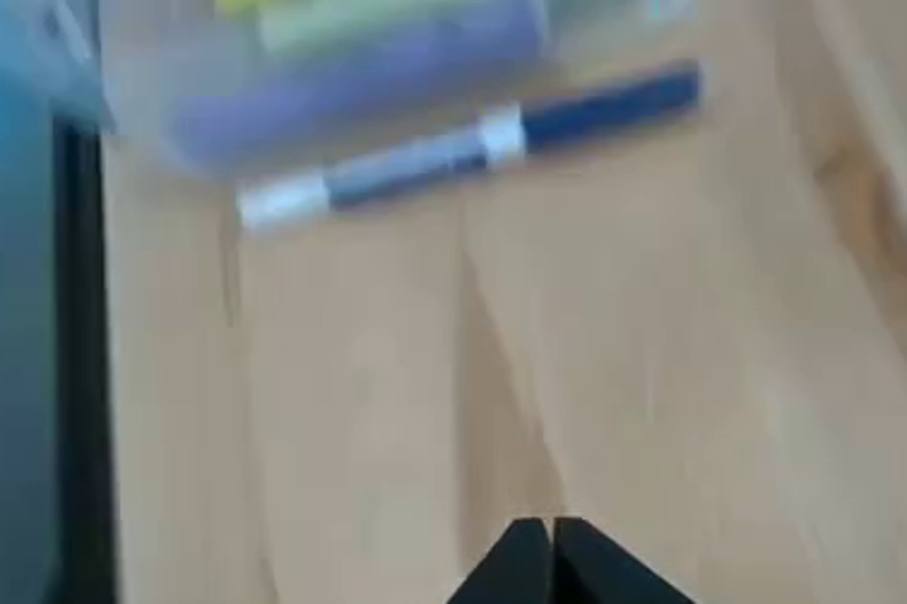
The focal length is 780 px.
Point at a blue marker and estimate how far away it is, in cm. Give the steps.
Position in the image: (511, 135)
Edges: (240, 215), (699, 78)
Apparent size = √((699 − 240)² + (215 − 78)²) = 479 px
True size ≈ 14.2 cm
Distance = focal length × true size ÷ apparent size = 780 × 14.2 ÷ 479 = 23.1 cm
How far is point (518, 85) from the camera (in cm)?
22.4
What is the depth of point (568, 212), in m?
0.208
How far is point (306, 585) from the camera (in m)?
0.206
